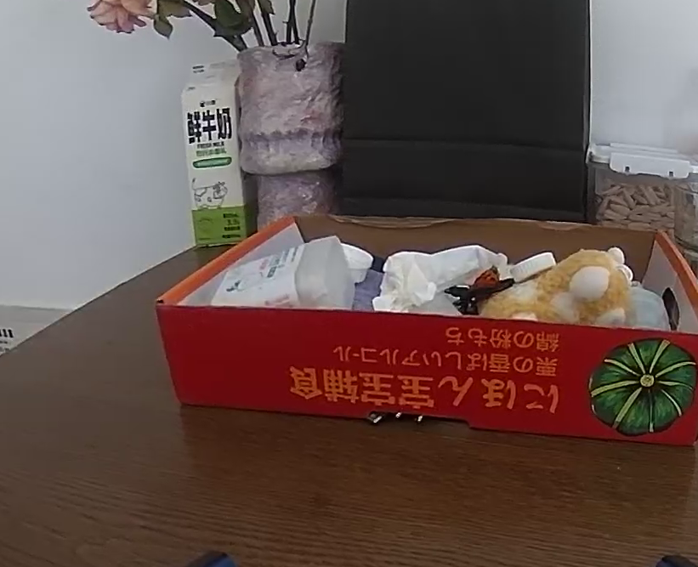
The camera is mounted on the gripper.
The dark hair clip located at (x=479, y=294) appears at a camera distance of 41.7 centimeters.
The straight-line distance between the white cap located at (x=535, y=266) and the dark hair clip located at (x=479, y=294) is 4.5 centimeters.
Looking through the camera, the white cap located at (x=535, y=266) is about 38.9 centimeters away.
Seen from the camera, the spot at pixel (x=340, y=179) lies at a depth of 74.9 centimeters.
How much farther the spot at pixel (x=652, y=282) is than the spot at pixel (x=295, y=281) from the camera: 10.8 centimeters.
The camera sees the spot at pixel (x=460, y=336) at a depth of 32.7 centimeters.
